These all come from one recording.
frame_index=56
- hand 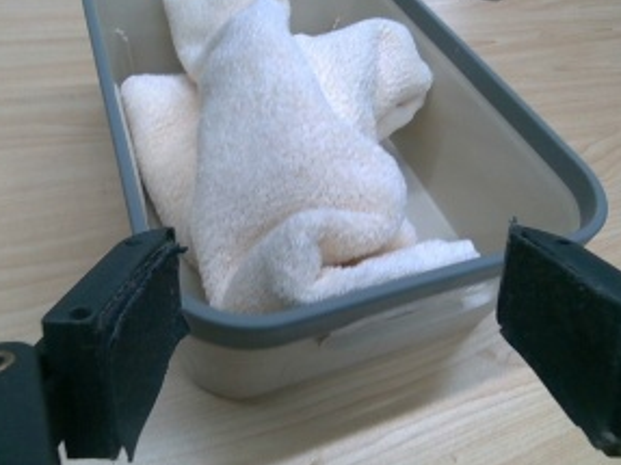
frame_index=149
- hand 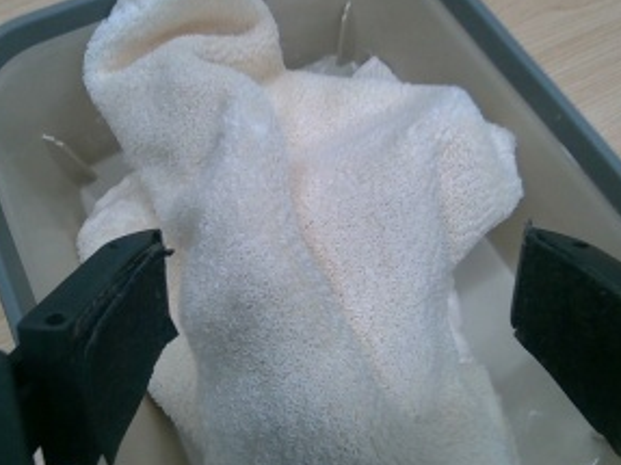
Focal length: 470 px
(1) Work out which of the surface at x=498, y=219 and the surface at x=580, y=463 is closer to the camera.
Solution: The surface at x=498, y=219 is in front.
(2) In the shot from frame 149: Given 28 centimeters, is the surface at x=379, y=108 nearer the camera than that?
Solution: Yes
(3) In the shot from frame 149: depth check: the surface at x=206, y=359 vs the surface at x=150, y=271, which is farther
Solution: The surface at x=206, y=359.
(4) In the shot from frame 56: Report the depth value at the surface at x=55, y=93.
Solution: 31.4 centimeters or so.
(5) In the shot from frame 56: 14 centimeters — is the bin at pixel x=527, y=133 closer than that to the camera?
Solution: No
